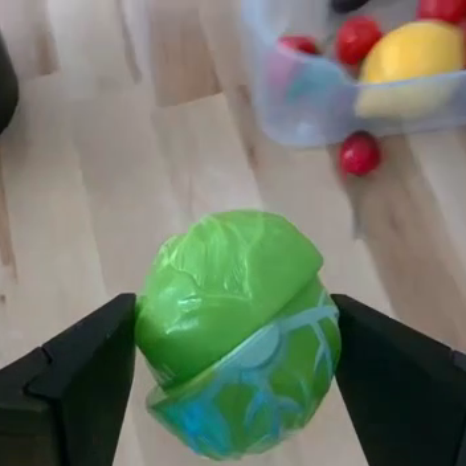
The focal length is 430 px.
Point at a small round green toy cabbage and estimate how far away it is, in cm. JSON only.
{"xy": [238, 332], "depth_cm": 8.4}
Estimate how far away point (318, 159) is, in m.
0.23
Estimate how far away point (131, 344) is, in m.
0.10
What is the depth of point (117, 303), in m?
0.10
